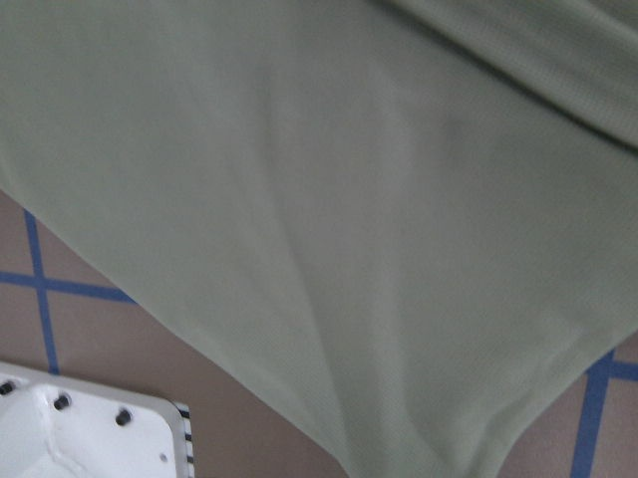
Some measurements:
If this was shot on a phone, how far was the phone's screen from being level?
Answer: 28 deg
